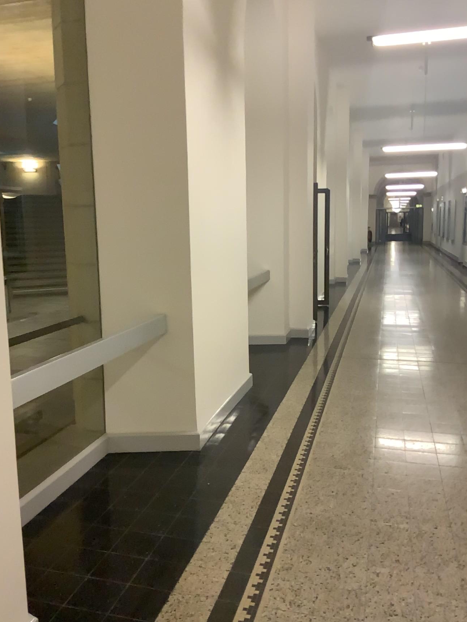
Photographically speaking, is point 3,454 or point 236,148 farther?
point 236,148

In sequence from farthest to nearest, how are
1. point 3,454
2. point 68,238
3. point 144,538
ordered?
point 68,238, point 144,538, point 3,454

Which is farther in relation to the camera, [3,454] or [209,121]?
[209,121]

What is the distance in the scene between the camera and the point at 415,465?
12.0 feet

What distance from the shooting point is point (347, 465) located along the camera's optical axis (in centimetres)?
368

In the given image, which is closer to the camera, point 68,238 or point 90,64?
point 90,64

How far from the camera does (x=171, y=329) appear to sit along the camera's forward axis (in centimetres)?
393

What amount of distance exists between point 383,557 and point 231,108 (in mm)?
3628

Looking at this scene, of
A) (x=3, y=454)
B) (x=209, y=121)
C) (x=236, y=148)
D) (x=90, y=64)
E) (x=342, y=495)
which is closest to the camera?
(x=3, y=454)

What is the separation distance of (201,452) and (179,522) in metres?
0.92

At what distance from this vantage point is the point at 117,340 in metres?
3.14

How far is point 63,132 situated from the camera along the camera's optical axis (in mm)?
3761

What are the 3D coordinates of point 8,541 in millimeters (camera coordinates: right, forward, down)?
(-788, 2037, 809)

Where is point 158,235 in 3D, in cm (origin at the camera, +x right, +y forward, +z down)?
(-50, 381, -50)

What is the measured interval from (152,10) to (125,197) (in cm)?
118

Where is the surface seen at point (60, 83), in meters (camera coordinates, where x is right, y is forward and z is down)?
(-1.13, 3.70, -1.48)

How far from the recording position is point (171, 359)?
156 inches

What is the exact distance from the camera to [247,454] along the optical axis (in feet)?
12.7

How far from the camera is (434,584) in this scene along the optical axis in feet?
8.24

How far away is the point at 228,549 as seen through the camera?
2778 millimetres

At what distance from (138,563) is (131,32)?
10.0 ft

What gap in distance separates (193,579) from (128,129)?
8.70 feet

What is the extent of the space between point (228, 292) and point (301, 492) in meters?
2.02
